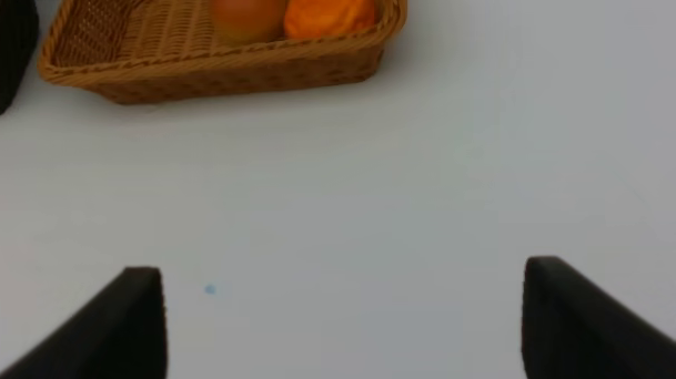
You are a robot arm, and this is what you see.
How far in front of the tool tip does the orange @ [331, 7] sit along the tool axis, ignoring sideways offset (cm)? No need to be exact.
Around 41 cm to go.

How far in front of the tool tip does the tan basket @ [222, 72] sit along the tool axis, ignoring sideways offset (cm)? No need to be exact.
Around 39 cm to go.

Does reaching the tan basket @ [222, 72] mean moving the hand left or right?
Left, no doubt.

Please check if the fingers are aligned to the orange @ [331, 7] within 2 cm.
No.

